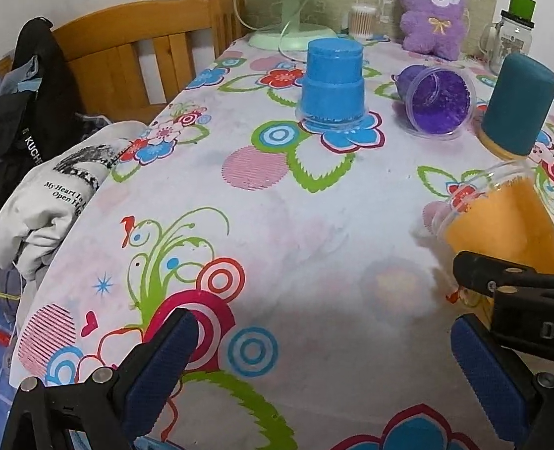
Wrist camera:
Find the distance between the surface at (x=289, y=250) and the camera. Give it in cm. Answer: Somewhere near 19.4 cm.
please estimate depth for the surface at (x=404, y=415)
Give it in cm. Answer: About 11.9 cm from the camera.
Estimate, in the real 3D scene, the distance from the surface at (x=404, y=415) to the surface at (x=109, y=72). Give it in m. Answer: About 0.930 m.
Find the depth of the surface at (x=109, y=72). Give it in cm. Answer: Around 67.8 cm.
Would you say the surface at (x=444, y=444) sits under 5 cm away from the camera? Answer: no
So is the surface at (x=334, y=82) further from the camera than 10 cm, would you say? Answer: yes
